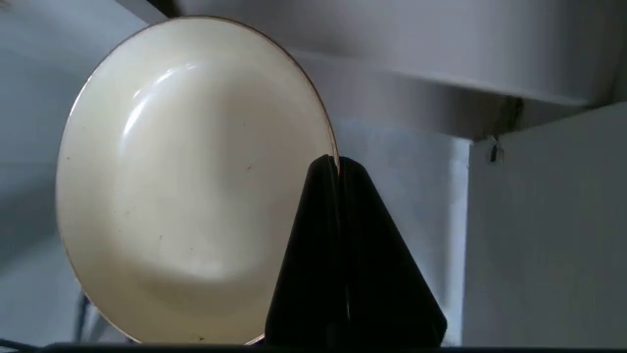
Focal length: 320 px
**How much farther from the camera is the spot at pixel (34,216) than the spot at pixel (537,205)?**
~12.2in.

**Looking at this photo, what's the depth of the spot at pixel (598,184)?**
~10.3in.

**Now determine: the spot at pixel (377,49) or the spot at pixel (522,231), which is farther from the camera?**
The spot at pixel (522,231).

**Determine whether the spot at pixel (159,126) is located at a distance greater than 10in from the camera. Yes or no?**
No.

**I want to know how far the spot at pixel (537,205) is from the spot at pixel (137,169).**
~14.8in.

**Report the depth value at the spot at pixel (137,169).**
~7.3in.

